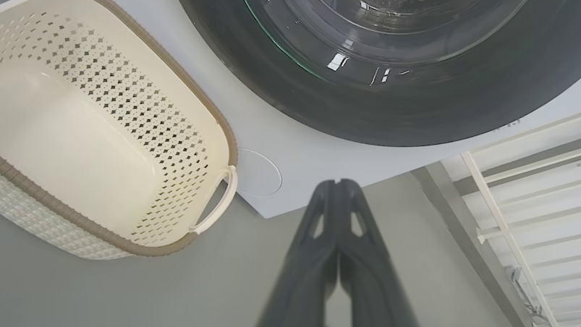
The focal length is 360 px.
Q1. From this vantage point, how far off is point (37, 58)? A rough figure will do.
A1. About 18 in.

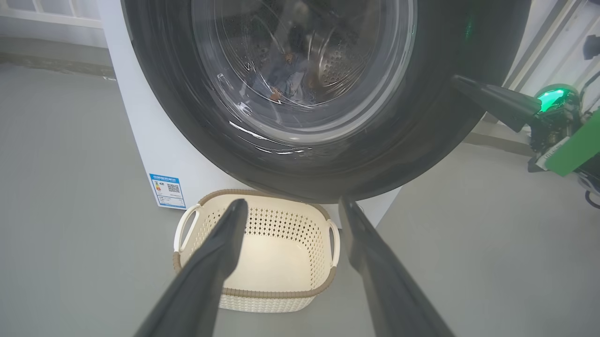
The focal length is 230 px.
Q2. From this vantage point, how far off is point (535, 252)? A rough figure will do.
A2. About 27 in.

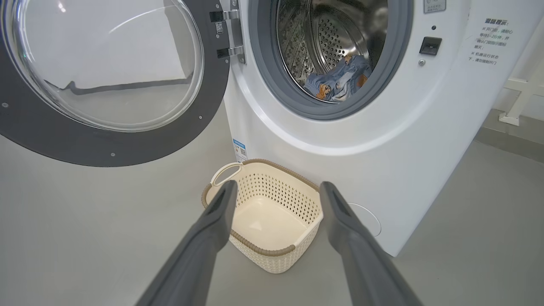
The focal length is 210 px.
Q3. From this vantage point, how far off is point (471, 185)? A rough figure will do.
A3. About 26 in.

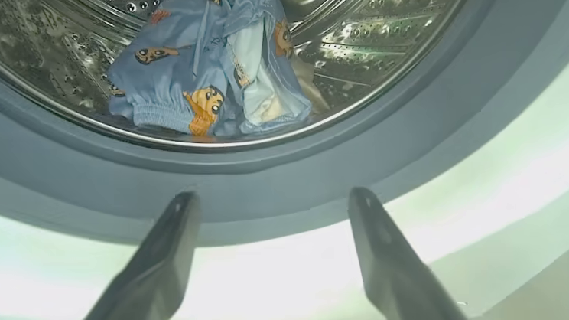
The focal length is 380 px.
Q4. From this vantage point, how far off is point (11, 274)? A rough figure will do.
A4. About 8 in.

